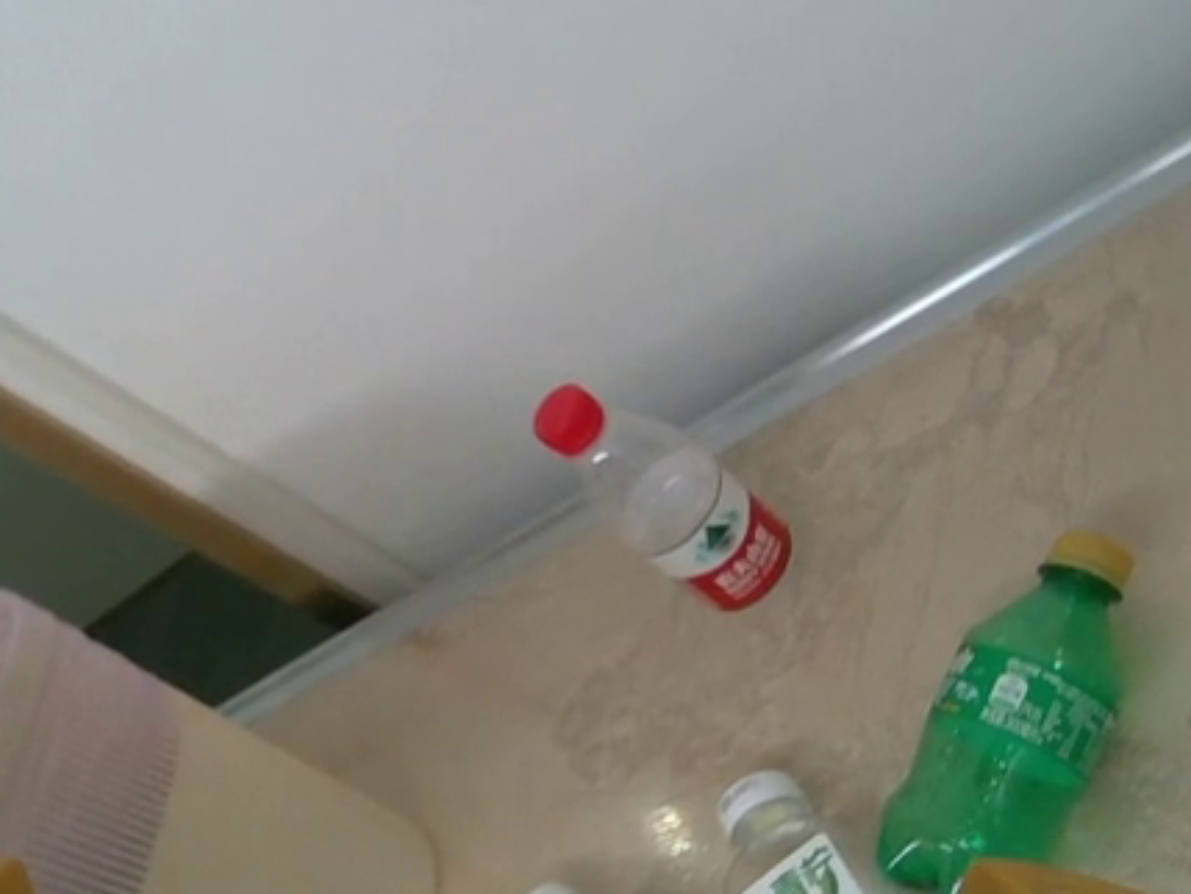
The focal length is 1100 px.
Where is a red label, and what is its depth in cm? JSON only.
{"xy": [753, 567], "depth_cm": 56.0}
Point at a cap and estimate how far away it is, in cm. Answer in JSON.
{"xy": [567, 420], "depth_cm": 50.7}
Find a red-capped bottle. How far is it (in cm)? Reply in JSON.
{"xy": [653, 484], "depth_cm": 53.6}
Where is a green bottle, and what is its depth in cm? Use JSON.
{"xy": [1025, 712], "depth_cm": 40.4}
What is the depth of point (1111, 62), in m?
0.587
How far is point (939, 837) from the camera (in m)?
0.409
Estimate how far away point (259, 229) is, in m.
0.695
